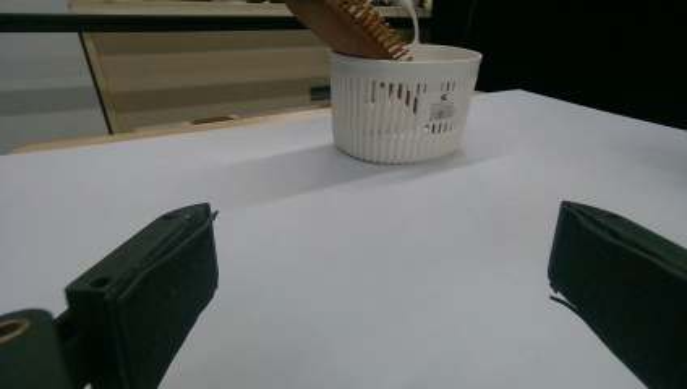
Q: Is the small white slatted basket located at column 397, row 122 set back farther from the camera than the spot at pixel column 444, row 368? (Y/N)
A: Y
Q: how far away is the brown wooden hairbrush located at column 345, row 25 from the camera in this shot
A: It's about 28.3 cm away.
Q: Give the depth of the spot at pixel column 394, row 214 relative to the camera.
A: I'd estimate 27.6 cm.
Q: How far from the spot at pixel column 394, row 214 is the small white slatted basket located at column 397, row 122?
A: Just about 10.2 cm.
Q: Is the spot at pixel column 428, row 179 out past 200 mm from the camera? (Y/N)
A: Y
